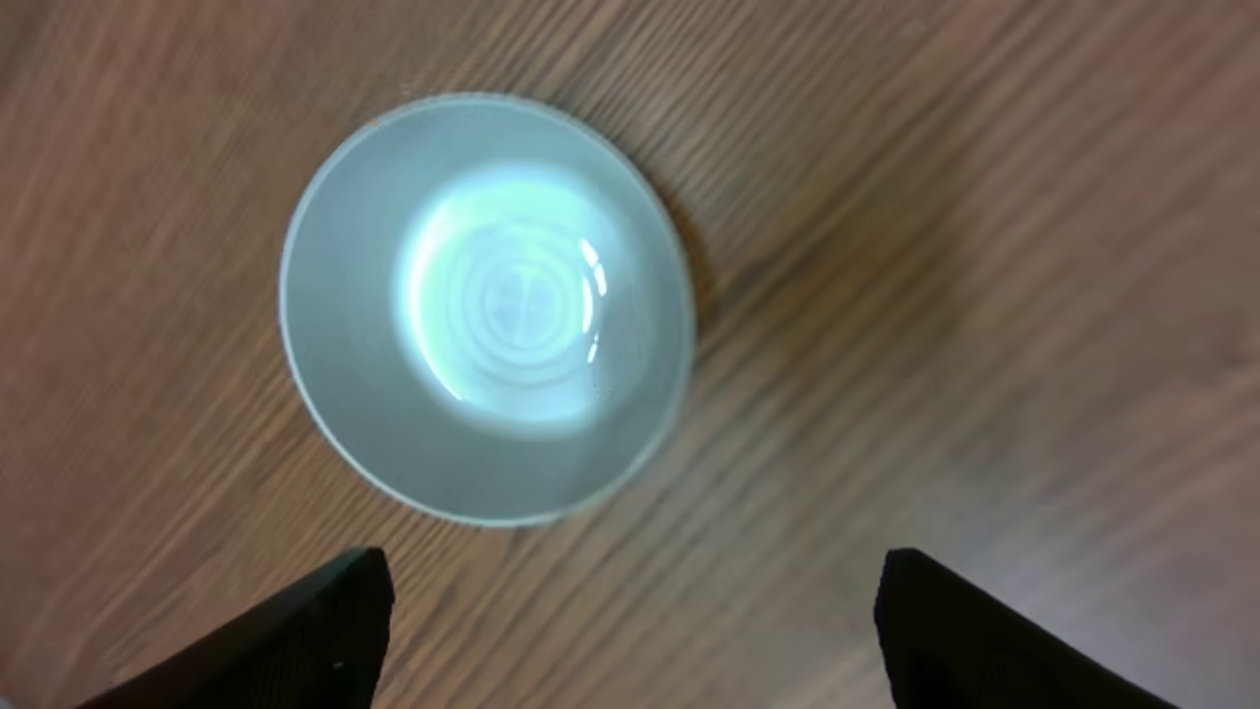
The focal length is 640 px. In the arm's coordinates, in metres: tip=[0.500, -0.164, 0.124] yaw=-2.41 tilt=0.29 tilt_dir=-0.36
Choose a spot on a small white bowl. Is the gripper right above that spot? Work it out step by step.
Small white bowl: pixel (487, 310)
Spot straight below the gripper: (674, 398)
Error right in the image ≈ -0.067 m
Error up in the image ≈ 0.026 m
Image right, in the arm's axes = (cos(yaw), sin(yaw)) = (cos(-2.41), sin(-2.41)) = (-0.744, -0.668)
Image up, in the arm's axes = (-sin(yaw), cos(yaw)) = (0.668, -0.744)
Move = error right · image right + error up · image up = -0.067 · (-0.744, -0.668) + 0.026 · (0.668, -0.744) = (0.067, 0.025) m
New position = tip + move = (0.500, -0.164) + (0.067, 0.025) = (0.567, -0.139) m
Length of the move = √(0.067² + 0.025²) = 0.072 m
Lined up (within 0.02 m)? 0.072 ≥ 0.02, so no
